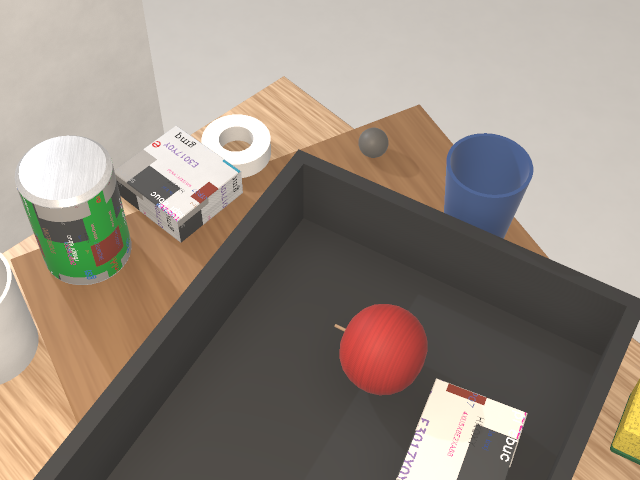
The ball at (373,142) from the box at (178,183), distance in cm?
About 18.2 cm.
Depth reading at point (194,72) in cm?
Somewhere near 208.7 cm.
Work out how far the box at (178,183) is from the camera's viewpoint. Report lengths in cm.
80.0 cm.
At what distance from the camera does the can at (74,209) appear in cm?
Maybe 69.0 cm.
